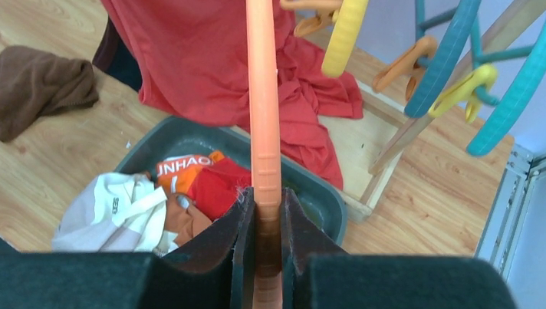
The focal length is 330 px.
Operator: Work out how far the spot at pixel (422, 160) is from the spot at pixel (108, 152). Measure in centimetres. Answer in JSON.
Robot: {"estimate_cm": 58.7}
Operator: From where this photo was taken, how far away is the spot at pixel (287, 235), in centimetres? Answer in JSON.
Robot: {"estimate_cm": 9.2}
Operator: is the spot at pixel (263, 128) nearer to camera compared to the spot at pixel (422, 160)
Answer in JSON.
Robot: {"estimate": true}
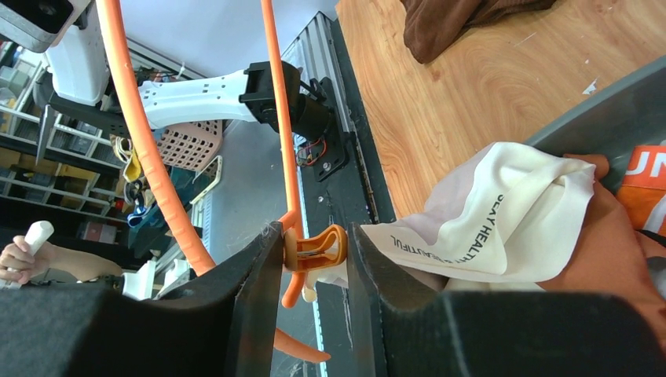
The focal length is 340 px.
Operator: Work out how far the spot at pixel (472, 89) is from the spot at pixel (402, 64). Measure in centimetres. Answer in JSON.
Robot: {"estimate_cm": 13.3}
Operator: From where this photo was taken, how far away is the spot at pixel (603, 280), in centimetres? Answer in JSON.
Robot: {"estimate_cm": 19.1}
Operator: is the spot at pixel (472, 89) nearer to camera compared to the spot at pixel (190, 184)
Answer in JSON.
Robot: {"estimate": true}
